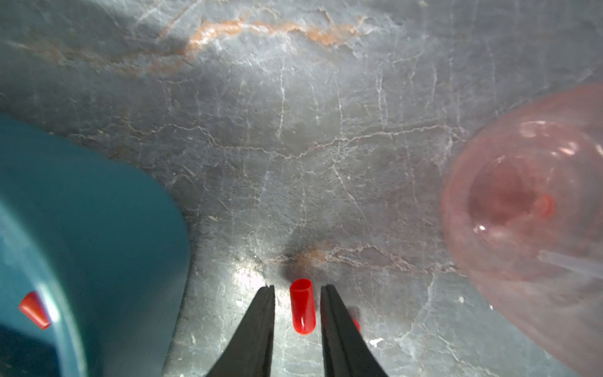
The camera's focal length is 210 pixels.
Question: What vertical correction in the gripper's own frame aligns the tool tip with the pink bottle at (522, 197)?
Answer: up: 4.0 centimetres

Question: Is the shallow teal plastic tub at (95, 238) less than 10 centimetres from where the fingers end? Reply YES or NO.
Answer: YES

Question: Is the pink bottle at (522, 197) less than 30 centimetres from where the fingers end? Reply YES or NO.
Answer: YES

